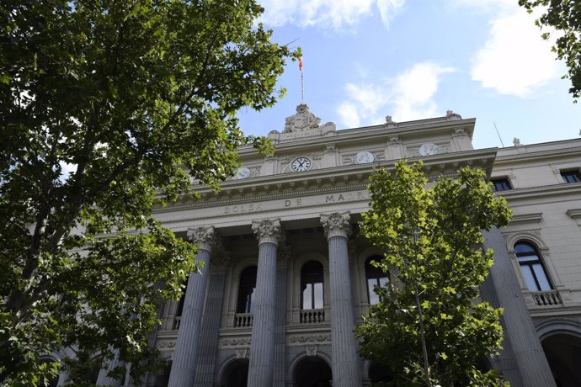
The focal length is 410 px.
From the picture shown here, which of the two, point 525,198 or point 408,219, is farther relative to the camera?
point 525,198

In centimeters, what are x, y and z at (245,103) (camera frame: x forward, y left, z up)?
(1058, 116, 230)

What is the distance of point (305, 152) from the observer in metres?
22.2

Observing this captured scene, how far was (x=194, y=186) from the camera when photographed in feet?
67.6

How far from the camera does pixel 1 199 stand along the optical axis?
9.41 m

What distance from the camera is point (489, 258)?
10.8 meters

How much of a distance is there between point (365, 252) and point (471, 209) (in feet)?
30.1

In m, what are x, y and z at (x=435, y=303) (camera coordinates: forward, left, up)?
(9.66, -3.40, -2.57)

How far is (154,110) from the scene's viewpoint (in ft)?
32.0

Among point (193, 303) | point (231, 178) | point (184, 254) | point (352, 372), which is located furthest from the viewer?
point (231, 178)

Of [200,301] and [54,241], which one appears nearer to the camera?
[54,241]

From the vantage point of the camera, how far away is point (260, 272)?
59.4ft

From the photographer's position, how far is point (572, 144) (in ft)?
74.2

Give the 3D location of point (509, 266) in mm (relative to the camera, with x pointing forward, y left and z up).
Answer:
(16781, -8929, -2965)

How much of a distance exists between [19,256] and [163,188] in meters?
3.72

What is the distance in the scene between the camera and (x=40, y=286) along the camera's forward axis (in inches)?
336

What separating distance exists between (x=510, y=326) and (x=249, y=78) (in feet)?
43.0

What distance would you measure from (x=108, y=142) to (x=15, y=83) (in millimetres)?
2177

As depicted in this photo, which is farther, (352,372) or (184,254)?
(352,372)

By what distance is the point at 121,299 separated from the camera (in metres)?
9.70

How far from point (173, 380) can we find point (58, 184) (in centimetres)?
996

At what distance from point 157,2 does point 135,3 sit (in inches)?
34.9

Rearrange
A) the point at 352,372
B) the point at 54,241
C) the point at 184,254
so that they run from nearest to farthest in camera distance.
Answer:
the point at 54,241 < the point at 184,254 < the point at 352,372
